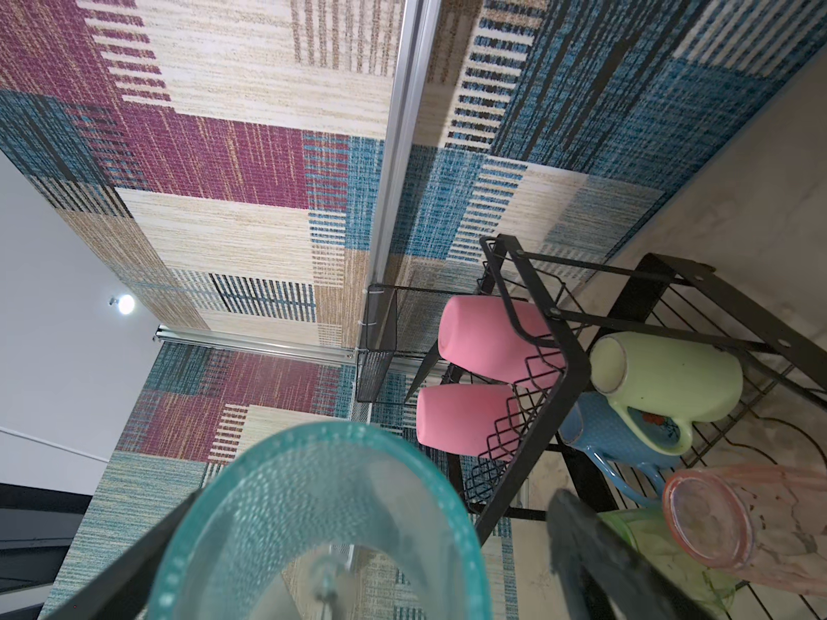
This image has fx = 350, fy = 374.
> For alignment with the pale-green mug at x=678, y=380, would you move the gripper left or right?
Looks like right.
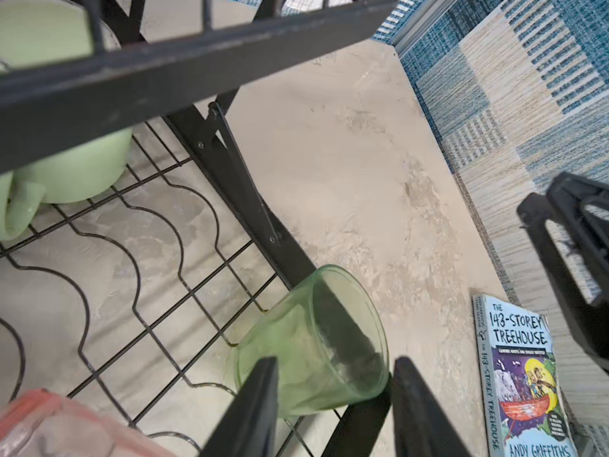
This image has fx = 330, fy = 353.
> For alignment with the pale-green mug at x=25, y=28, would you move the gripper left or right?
Looks like left.
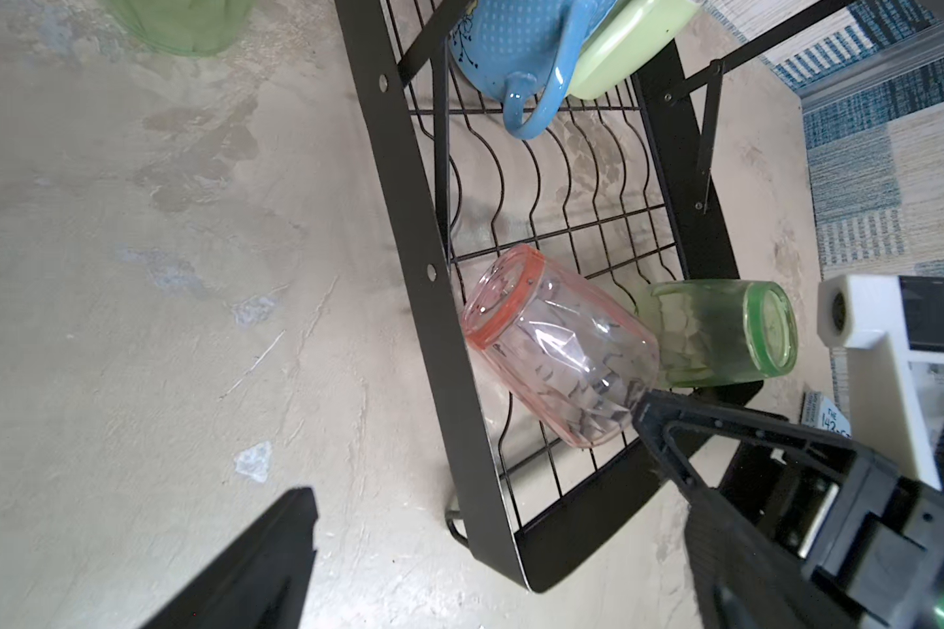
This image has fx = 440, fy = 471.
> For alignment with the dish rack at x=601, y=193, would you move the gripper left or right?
Looks like right.
